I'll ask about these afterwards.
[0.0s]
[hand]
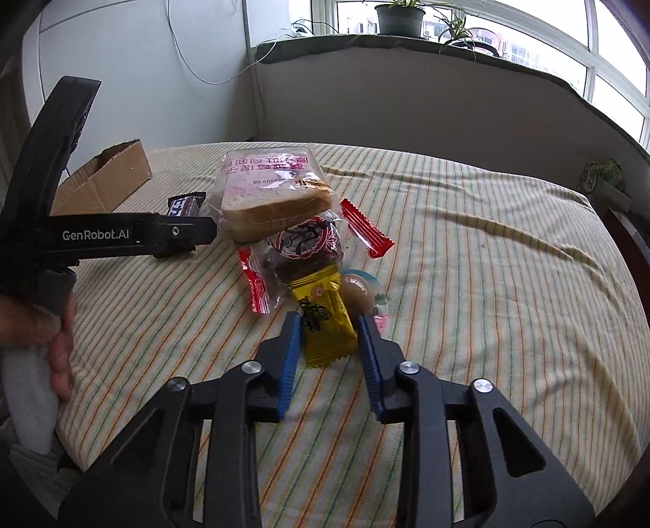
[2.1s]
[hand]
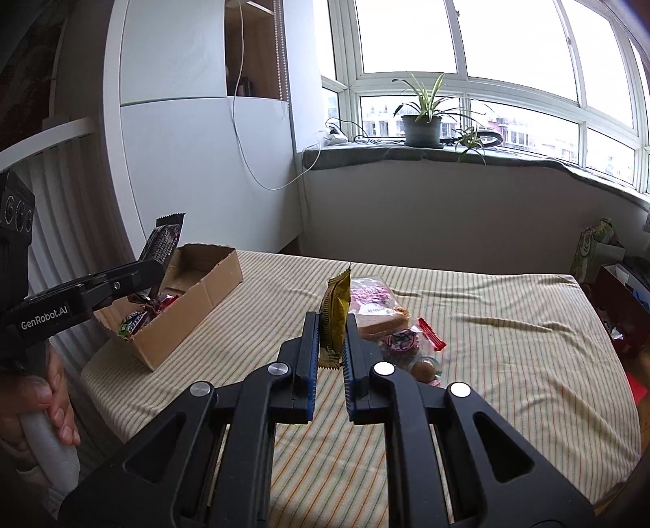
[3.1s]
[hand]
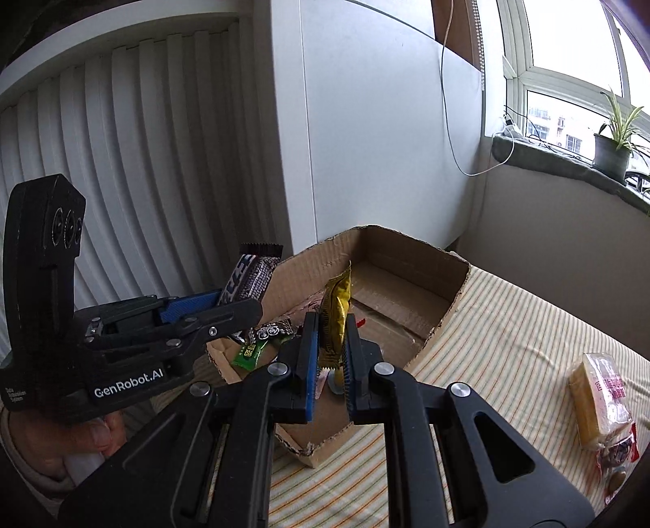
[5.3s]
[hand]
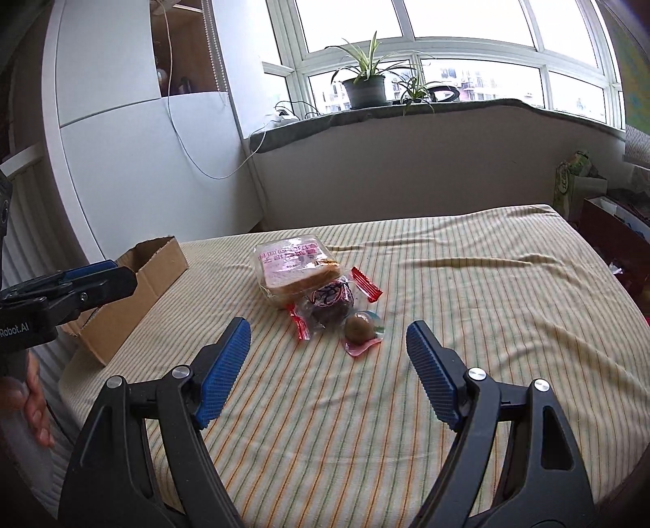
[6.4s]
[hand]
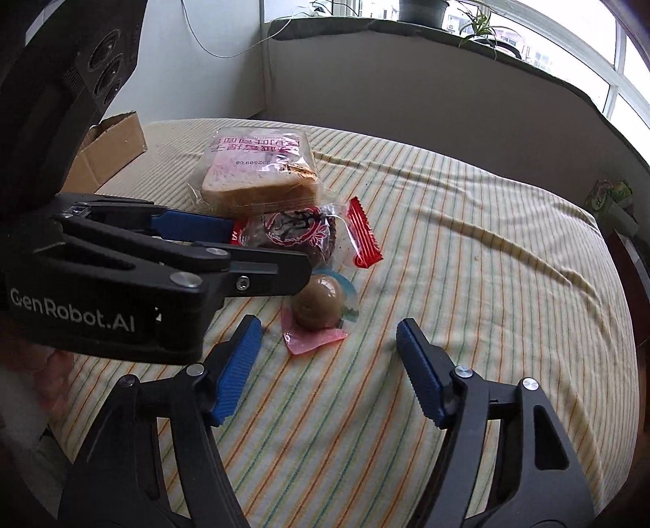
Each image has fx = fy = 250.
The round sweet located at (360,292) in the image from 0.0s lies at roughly 12 cm from the camera.
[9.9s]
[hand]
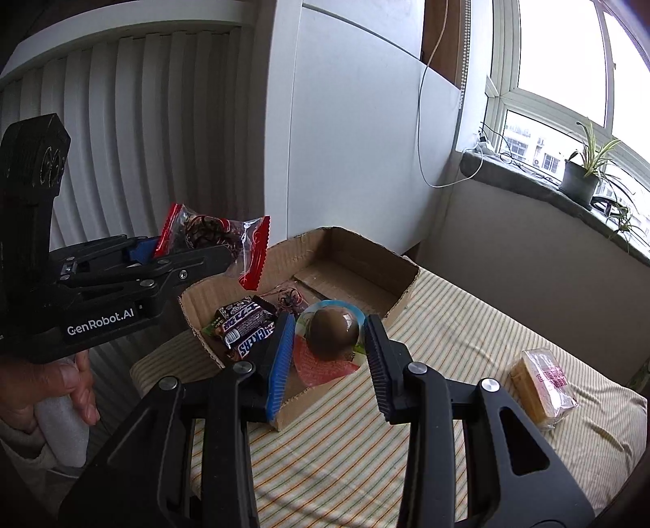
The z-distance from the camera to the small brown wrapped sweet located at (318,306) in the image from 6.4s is 12 cm.
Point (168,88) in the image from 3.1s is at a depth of 22 cm.
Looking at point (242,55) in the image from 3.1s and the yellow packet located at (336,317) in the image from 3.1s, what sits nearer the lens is the yellow packet located at (336,317) in the image from 3.1s.
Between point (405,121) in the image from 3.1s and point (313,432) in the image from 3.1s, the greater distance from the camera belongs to point (405,121) in the image from 3.1s.
